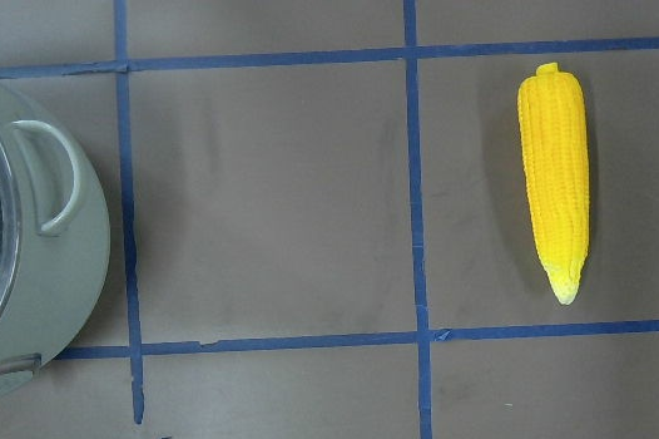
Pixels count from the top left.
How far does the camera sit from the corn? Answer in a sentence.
In this image, the depth of the corn is roughly 17 inches.

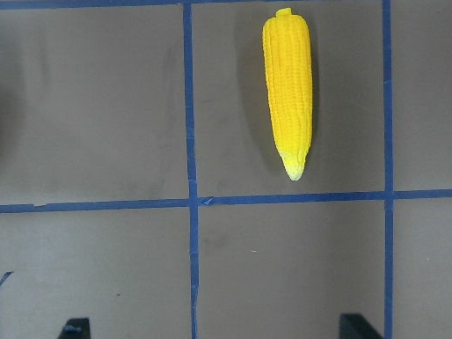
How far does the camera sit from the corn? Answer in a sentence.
In this image, the depth of the corn is roughly 17 inches.

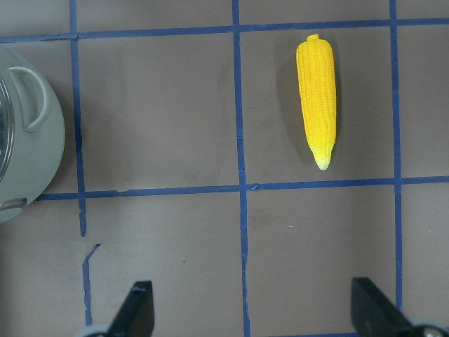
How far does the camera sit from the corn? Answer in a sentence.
In this image, the depth of the corn is roughly 17 inches.

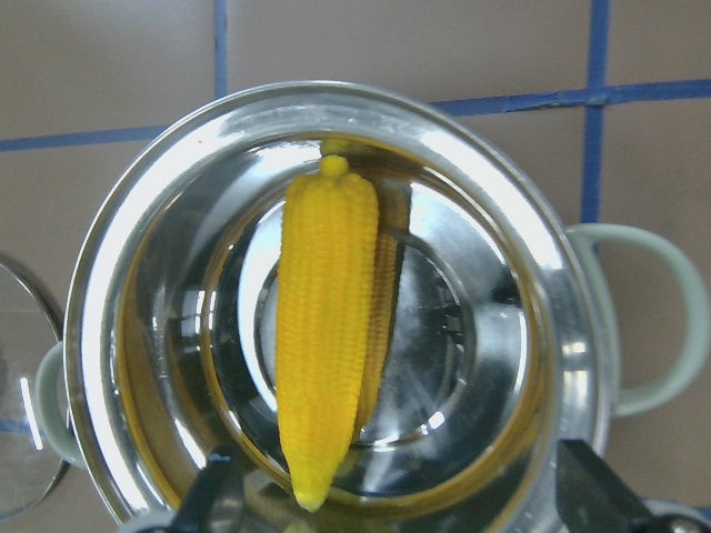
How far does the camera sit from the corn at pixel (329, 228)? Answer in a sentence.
In this image, the depth of the corn at pixel (329, 228) is roughly 10 inches.

